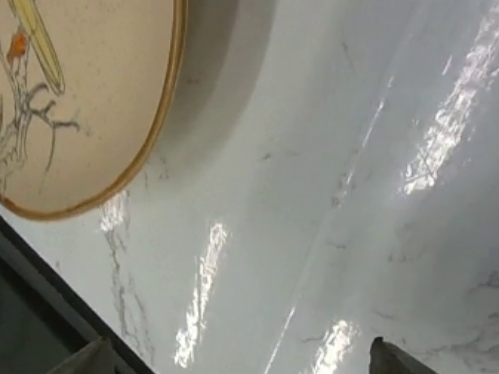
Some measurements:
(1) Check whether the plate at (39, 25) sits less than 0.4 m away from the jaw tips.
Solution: Yes.
